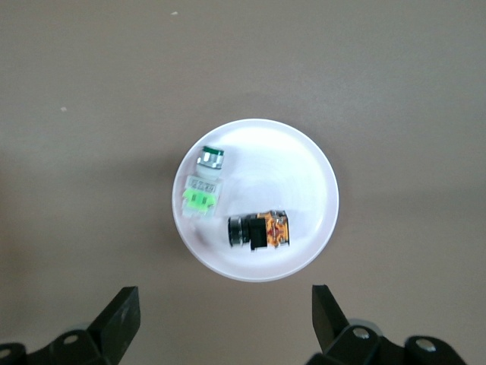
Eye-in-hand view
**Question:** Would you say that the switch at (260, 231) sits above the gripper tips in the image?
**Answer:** Yes.

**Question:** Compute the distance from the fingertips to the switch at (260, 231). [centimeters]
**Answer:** 16 centimetres.

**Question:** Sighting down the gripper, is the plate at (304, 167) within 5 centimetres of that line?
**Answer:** No.

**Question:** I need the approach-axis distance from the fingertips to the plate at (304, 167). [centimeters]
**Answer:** 17 centimetres.

